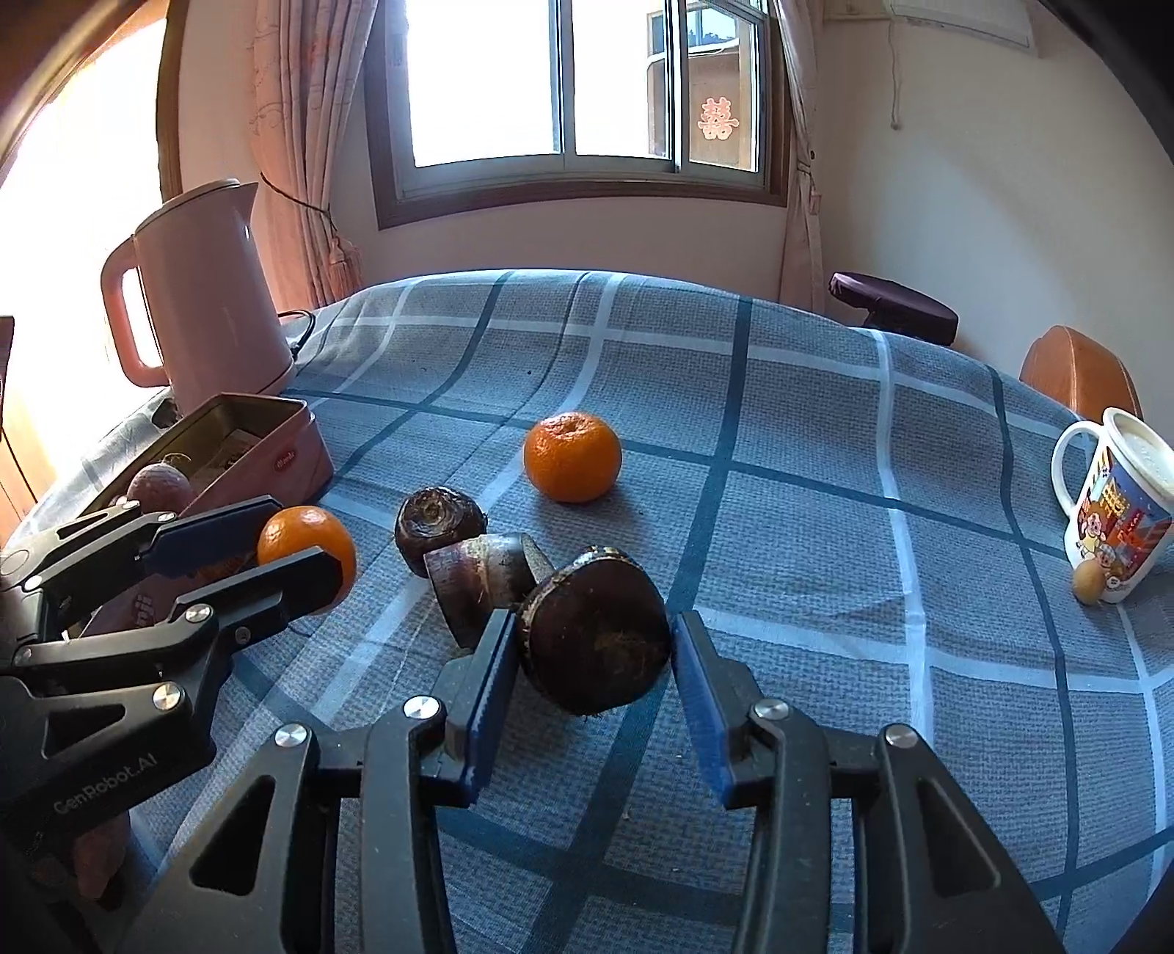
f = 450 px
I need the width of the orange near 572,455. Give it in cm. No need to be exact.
5 centimetres
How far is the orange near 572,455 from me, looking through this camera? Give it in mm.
204 millimetres
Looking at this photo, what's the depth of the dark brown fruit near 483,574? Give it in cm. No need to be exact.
14 centimetres
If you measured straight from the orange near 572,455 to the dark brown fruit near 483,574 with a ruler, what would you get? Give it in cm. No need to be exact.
8 centimetres
